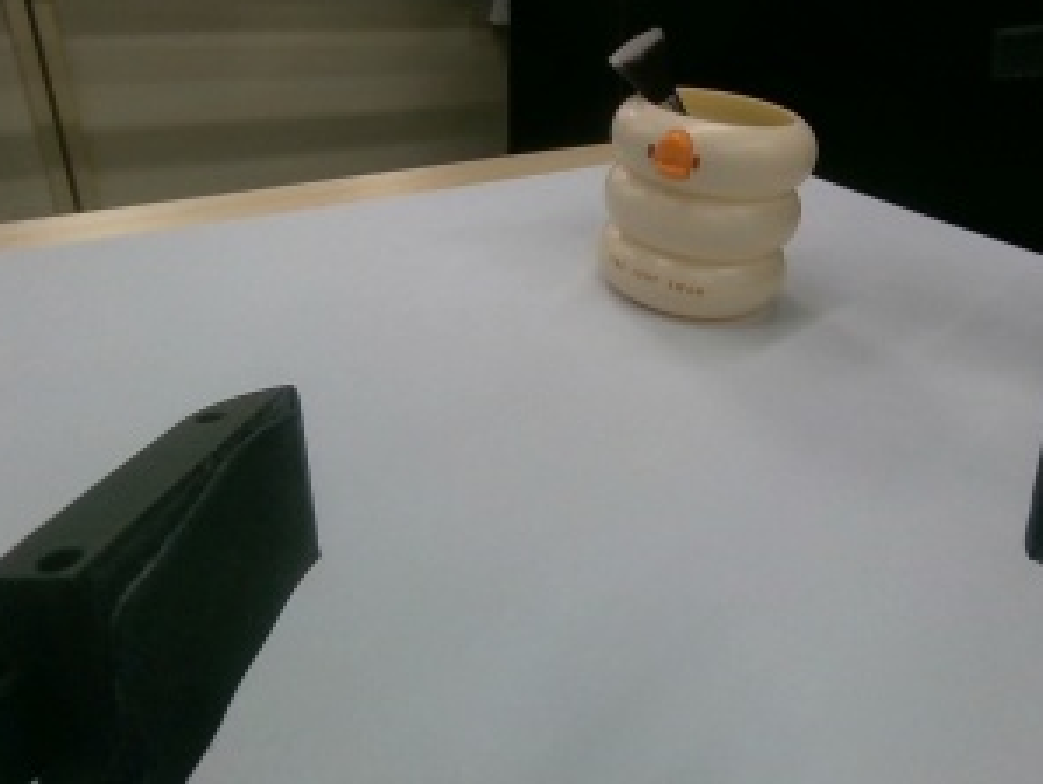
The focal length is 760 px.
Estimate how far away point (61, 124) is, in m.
1.274
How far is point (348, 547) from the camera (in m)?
0.231
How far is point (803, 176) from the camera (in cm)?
36.6
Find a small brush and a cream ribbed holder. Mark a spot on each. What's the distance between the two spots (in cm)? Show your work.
Small brush: at (638, 57), depth ≈ 35.9 cm
Cream ribbed holder: at (712, 162), depth ≈ 34.3 cm
Gap in the image plane ≈ 6.3 cm
Depth gap = 35.9 − 34.3 = 1.6 cm
Straight-line distance = √(gap in the image plane² + depth gap²) = √(6.3² + 1.6²) = 6.5 cm
